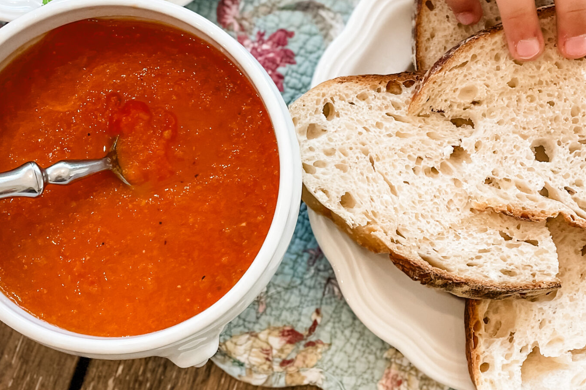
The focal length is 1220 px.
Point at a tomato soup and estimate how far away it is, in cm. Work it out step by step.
Position in the image: (160, 156)
Edges: (81, 332), (160, 26)
Apparent size = sqrt((160 - 81)^2 + (332 - 26)^2) = 316 px
Real size ≈ 12.0 cm
Depth = focal length * real size / apparent size = 1220 * 12.0 / 316 = 46.3 cm
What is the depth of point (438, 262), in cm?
52.3
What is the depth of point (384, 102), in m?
0.54
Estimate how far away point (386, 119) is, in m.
0.54
